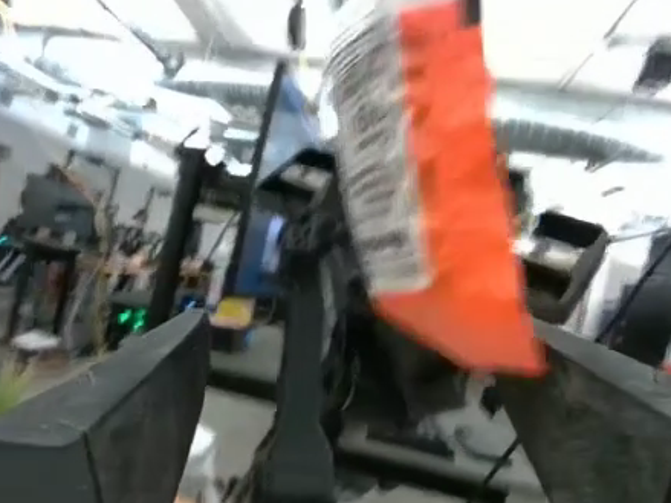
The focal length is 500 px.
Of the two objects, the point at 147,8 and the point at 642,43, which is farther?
the point at 147,8

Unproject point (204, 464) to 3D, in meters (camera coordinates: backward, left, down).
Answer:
(-1.357, 0.368, 0.594)

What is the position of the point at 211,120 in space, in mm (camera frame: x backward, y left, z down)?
(-5153, 1314, -1389)

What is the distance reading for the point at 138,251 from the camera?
4.730 m

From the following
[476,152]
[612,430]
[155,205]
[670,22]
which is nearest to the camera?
[612,430]

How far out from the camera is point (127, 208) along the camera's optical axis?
516.2 cm

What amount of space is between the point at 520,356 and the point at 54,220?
448.0 cm

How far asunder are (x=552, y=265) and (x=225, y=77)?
15.112ft

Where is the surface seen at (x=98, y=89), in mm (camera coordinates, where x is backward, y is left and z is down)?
(-4930, 2445, -1670)

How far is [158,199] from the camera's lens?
17.324 ft

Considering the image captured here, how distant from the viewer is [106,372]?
0.238 feet

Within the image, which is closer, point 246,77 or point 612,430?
point 612,430

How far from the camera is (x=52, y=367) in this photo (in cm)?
362.0

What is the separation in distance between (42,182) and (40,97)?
1829 mm

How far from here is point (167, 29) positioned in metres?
4.130

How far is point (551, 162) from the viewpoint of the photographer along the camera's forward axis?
4612 millimetres

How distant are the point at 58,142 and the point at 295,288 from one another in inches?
221.20

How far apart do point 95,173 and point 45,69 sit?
109.8 centimetres

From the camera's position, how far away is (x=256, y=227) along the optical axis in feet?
2.852

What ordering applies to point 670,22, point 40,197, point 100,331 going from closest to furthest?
point 670,22 < point 40,197 < point 100,331

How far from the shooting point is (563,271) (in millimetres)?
206

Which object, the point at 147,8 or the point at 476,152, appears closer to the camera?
the point at 476,152

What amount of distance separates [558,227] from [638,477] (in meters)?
0.176
